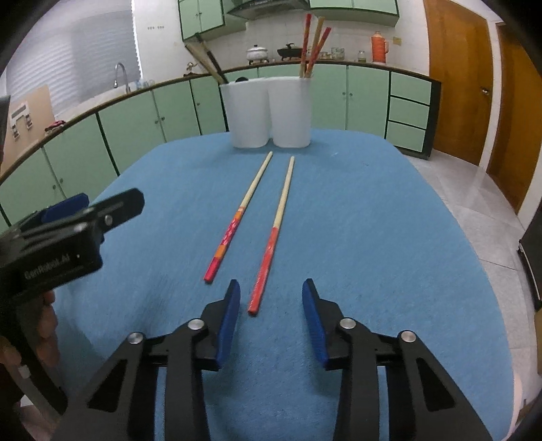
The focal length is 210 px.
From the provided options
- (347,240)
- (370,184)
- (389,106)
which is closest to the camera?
(347,240)

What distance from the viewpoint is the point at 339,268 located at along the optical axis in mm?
148

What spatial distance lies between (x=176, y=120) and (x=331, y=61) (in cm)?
140.1

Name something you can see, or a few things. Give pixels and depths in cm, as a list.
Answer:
- white two-cup holder (271, 111): 30.1 cm
- blue mat (373, 237): 16.7 cm

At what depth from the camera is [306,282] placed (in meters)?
0.117

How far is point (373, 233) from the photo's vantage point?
170 mm

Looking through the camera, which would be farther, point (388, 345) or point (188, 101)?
point (188, 101)

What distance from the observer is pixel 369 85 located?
1.263 metres

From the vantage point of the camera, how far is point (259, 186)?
9.62 inches

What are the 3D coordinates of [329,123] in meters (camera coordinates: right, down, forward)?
(0.532, -0.981, 1.675)

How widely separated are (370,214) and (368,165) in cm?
12.4

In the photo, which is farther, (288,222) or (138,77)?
(138,77)

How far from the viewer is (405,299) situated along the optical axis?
0.392ft

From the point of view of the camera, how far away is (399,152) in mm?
314

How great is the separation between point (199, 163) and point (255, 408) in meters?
0.338

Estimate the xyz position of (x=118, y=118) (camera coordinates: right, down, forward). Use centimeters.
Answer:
(-104.5, -77.1, 97.9)

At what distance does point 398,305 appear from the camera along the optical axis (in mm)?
118

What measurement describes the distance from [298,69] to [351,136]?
5.275 feet
